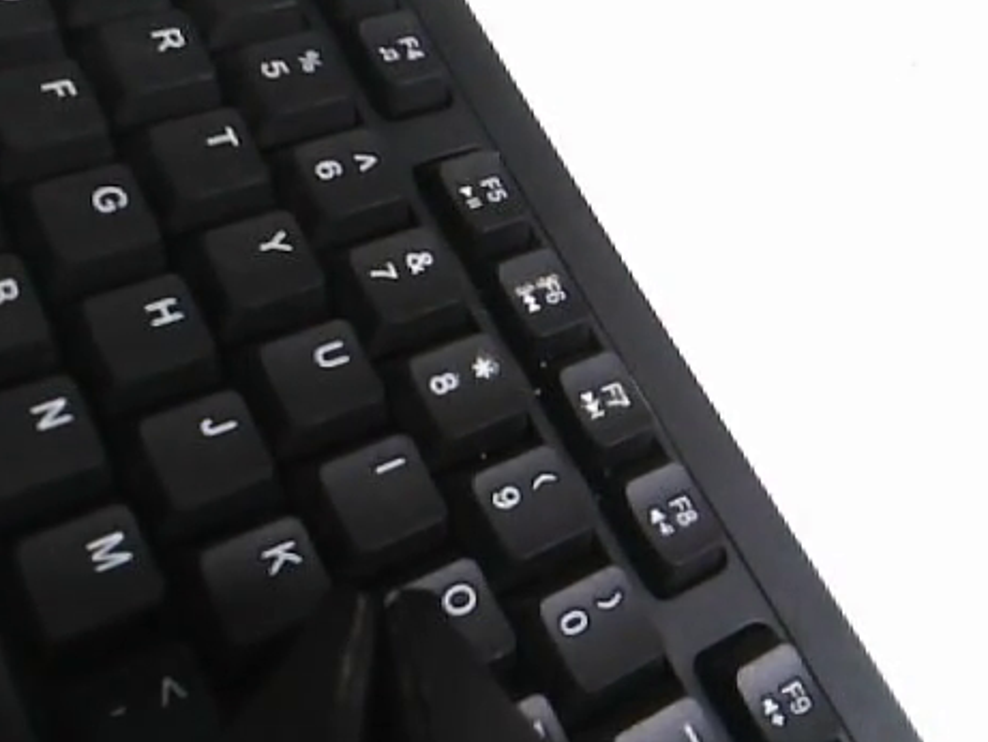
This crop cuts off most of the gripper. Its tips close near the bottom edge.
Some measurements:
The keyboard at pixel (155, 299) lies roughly 6.4 centimeters from the fingertips.
